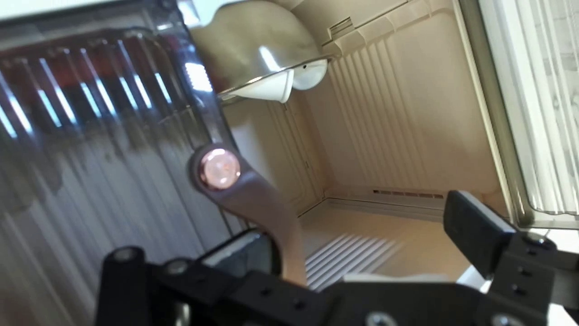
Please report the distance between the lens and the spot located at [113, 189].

113 millimetres.

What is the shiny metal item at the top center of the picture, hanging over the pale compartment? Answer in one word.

Bowl

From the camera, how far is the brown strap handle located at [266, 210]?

132 millimetres.

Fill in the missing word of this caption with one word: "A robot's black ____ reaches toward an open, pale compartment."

gripper

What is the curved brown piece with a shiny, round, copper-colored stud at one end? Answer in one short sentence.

It looks like a strap handle.

